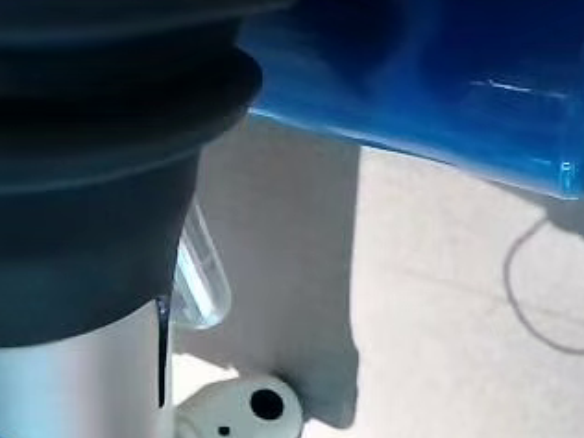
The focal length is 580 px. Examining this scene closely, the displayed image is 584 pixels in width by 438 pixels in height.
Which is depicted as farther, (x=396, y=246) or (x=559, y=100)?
(x=396, y=246)

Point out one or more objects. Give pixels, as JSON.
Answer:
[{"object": "blue grip", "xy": [448, 87]}]

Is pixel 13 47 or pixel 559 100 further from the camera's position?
pixel 559 100

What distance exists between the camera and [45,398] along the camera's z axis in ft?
0.281

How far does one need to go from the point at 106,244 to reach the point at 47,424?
34mm

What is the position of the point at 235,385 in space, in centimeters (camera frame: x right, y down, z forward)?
(-5.9, 18.0, 64.5)

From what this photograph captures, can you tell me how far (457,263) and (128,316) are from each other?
1.642ft

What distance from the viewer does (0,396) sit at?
84 millimetres

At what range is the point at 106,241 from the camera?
0.071 meters

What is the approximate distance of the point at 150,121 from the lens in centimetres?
6.4

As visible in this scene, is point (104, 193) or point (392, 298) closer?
point (104, 193)

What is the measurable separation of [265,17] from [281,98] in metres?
0.017

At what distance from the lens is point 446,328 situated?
22.47 inches

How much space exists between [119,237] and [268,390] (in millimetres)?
608

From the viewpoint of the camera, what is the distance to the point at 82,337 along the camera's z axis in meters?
0.080

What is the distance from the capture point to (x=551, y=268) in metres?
0.504

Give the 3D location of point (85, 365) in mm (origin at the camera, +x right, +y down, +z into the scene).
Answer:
(-28, 20, 84)

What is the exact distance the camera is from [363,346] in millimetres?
629
